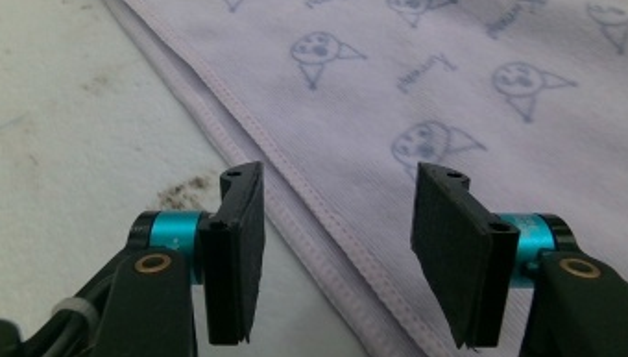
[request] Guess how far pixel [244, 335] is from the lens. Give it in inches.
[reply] Estimated at 3.0 inches.
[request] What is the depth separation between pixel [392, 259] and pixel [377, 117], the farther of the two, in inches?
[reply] 1.0 inches, approximately.
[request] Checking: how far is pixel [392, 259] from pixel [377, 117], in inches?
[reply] Around 2.2 inches.
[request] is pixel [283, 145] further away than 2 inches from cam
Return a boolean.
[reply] True
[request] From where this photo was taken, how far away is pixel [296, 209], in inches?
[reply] Estimated at 5.4 inches.
